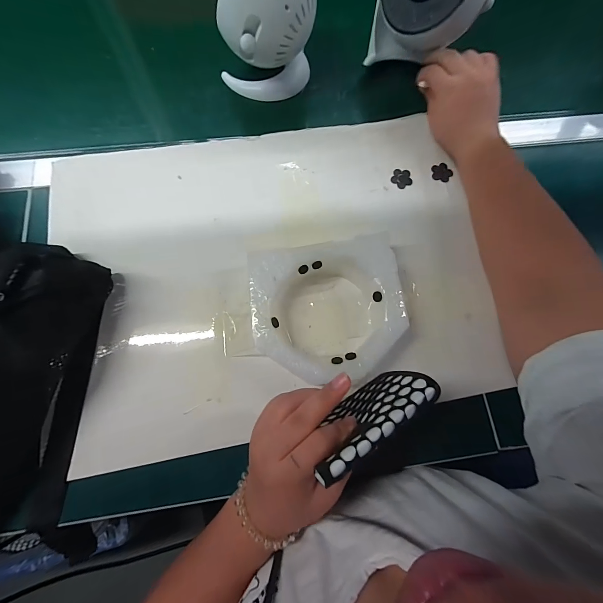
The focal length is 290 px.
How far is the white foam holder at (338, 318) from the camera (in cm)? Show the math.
Edge pixels: (251, 309), (406, 310)
Real size ≈ 15.6 cm
Apparent size = √((406 - 251)² + (310 - 309)²) = 155 px
Distance = focal length · real size / apparent size = 290 · 15.6 / 155 = 29.2 cm
